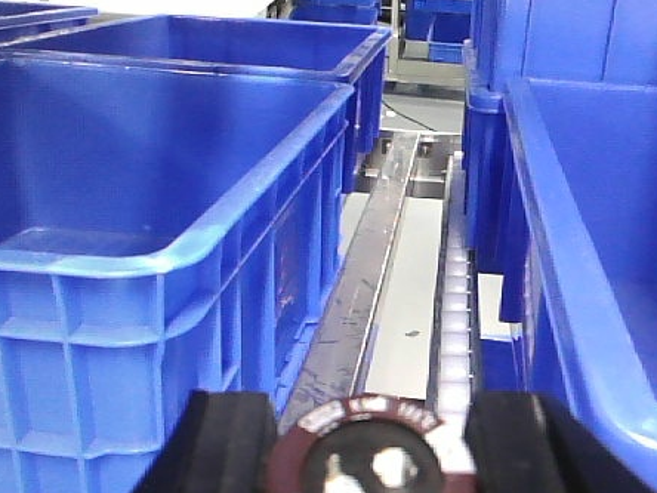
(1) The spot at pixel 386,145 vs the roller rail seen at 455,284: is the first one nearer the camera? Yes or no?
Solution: no
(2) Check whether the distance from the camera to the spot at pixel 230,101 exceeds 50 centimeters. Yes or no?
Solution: yes
